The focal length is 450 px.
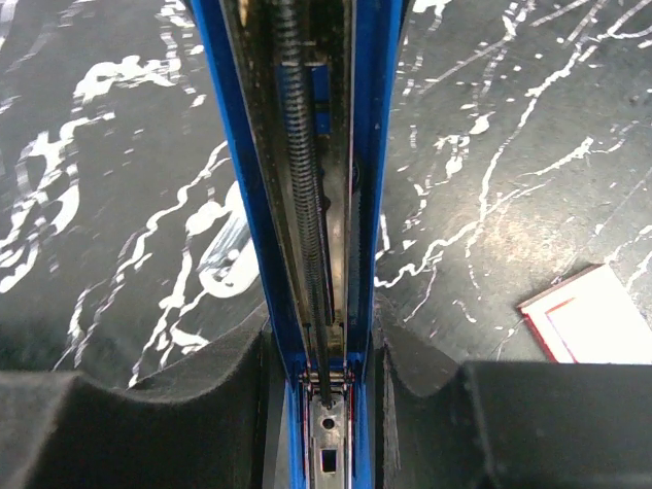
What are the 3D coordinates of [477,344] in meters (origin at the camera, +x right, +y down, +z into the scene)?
(0.069, 0.046, 0.200)

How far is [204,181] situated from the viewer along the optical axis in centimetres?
24.1

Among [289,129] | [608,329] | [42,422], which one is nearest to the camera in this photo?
[42,422]

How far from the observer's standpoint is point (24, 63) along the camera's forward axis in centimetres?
27.8

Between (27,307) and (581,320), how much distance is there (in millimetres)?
295

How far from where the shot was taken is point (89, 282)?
258mm

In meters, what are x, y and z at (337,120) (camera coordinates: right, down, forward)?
(0.002, -0.017, 0.061)

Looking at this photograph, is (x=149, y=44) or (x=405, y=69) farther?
(x=149, y=44)

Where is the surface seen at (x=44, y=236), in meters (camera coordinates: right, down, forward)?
(-0.164, -0.005, 0.268)

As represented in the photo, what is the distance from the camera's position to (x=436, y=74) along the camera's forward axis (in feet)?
0.689

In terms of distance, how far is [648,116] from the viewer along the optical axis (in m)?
0.184

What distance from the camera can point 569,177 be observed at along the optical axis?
192mm

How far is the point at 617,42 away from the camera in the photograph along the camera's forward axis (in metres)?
0.189

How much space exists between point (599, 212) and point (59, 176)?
287 millimetres

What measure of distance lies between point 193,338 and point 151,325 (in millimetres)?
26

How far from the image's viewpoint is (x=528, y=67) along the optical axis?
19.9 cm

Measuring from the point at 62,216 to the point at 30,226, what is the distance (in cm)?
2.4

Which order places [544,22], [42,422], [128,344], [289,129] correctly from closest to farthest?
[42,422] → [289,129] → [544,22] → [128,344]

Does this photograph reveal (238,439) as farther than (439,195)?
No

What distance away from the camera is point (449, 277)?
204mm

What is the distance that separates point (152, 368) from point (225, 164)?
116 millimetres

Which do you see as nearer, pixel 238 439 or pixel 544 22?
pixel 238 439

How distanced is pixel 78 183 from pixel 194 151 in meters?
0.075
